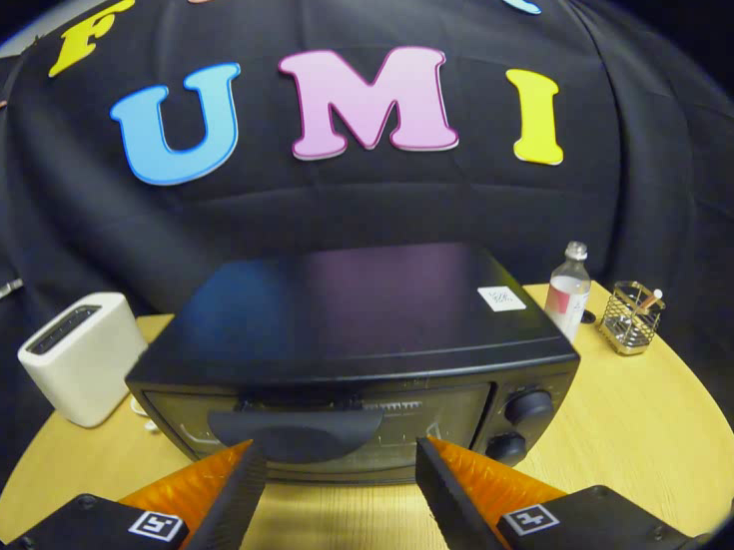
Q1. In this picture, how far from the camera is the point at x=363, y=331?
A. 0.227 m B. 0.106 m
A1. A

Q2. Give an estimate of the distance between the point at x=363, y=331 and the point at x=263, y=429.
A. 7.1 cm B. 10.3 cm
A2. B

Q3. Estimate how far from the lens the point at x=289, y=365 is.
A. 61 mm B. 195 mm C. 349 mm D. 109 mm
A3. B

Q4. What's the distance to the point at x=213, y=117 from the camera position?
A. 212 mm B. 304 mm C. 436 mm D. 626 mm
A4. D

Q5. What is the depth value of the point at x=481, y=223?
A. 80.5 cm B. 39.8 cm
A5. A

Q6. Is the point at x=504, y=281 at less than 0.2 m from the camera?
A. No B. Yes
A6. A

